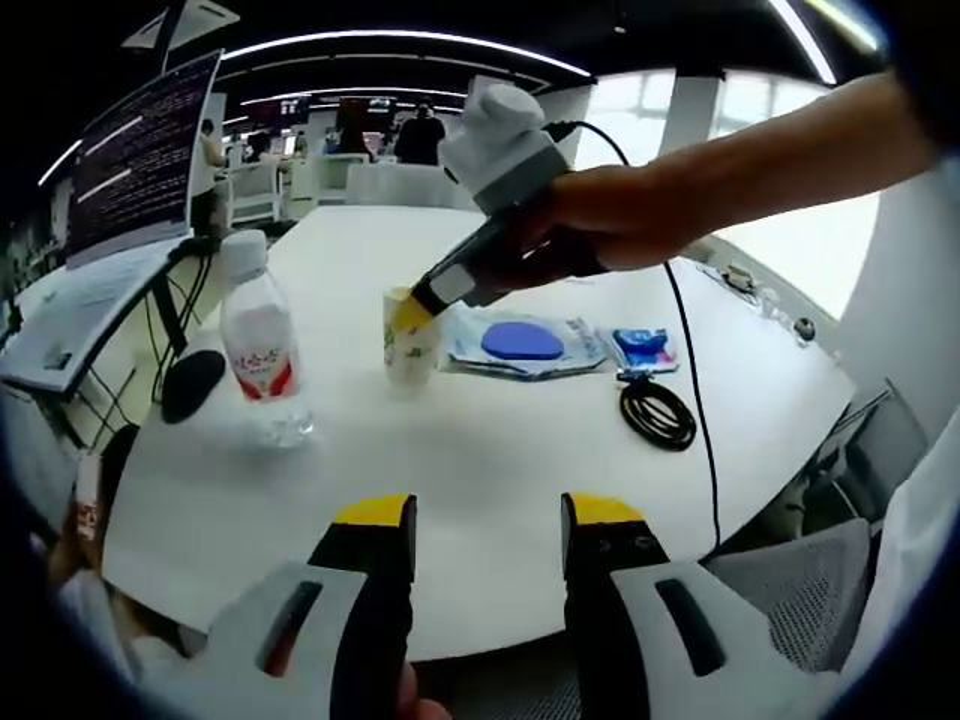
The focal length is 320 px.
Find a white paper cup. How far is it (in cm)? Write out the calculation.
Pixel: (411, 353)
Opposite edges: (384, 336), (440, 336)
Size in pixels = 440 - 384 = 56 px
Real size ~ 5.0 cm
Depth = focal length * real size / size in pixels = 320 * 5.0 / 56 = 28.6 cm
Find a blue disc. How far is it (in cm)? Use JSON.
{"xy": [507, 341], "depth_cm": 39.6}
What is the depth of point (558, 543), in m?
0.208
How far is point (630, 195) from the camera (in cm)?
14.0
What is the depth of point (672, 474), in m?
0.277
